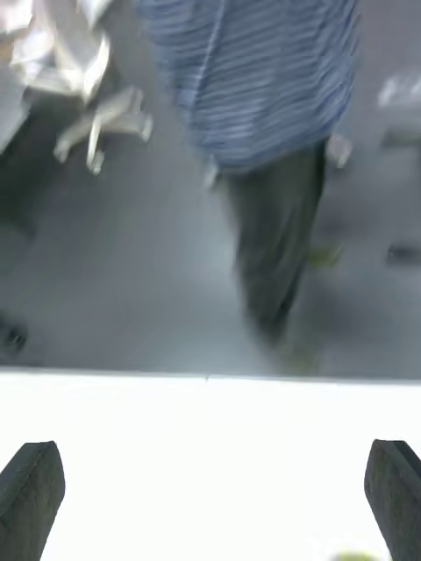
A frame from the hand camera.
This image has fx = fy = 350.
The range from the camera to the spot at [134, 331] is 147 centimeters.
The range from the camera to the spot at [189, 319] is 143 centimeters.
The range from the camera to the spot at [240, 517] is 42 centimeters.
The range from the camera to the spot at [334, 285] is 134 centimeters.
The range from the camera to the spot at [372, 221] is 143 centimeters.
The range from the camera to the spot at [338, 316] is 127 centimeters.
